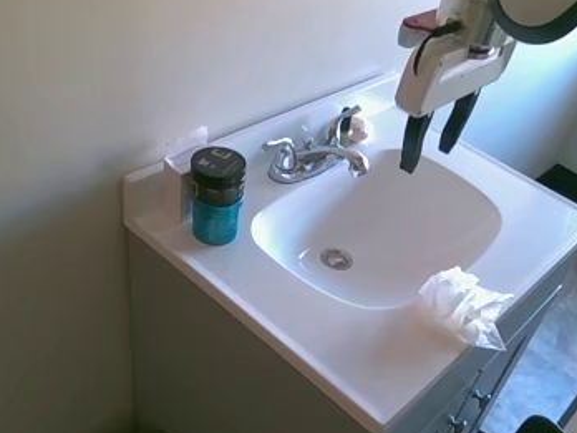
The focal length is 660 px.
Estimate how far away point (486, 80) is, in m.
0.817
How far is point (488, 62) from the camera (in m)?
0.791
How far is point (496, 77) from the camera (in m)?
0.833
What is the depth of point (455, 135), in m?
0.869
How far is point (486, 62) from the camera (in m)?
0.789
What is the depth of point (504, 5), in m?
0.594
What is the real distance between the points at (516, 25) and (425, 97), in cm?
14.1
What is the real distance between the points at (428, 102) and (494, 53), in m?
0.135
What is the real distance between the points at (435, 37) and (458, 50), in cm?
4.2
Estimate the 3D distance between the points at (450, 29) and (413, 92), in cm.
7.5
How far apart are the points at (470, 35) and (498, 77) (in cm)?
14.2
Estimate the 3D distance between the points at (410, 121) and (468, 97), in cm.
10.2
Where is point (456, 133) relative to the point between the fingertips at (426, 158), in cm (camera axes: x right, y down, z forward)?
3.9, -3.3, 0.0
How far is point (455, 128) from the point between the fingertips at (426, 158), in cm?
5.4
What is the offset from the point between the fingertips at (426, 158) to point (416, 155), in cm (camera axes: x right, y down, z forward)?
-2.4, 0.5, -5.5
